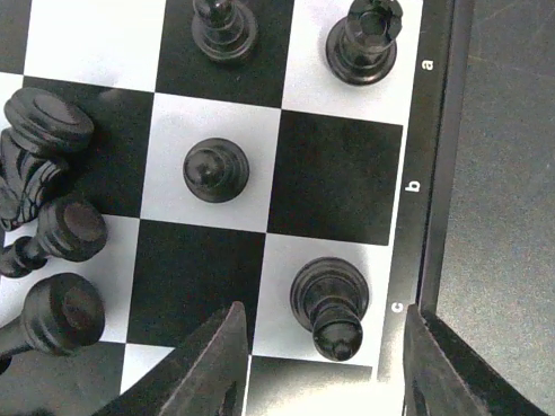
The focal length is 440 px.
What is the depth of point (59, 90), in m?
0.107
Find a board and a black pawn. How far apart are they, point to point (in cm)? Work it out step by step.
Board: pixel (78, 2), depth ≈ 10.7 cm
Black pawn: pixel (216, 169), depth ≈ 8.9 cm
Gap across the image ≈ 5.6 cm
Depth gap = 10.7 − 8.9 = 1.8 cm
Distance = √(gap across the image² + depth gap²) = √(5.6² + 1.8²) = 5.9 cm
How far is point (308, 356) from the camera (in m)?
0.113
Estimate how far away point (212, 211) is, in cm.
11.1
